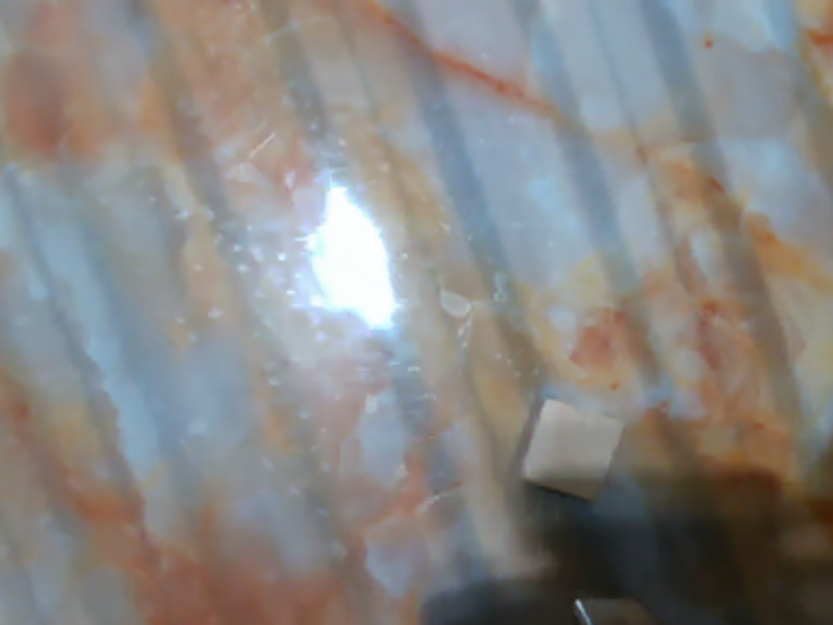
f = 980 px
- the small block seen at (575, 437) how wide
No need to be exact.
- It measures about 3 centimeters.
